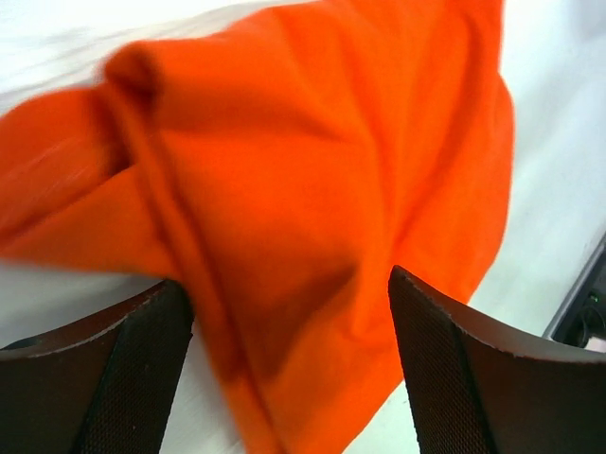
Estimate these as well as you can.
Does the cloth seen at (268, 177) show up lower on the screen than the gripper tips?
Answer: no
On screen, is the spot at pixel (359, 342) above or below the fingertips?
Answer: below
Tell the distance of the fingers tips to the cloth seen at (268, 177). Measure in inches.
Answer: 1.9
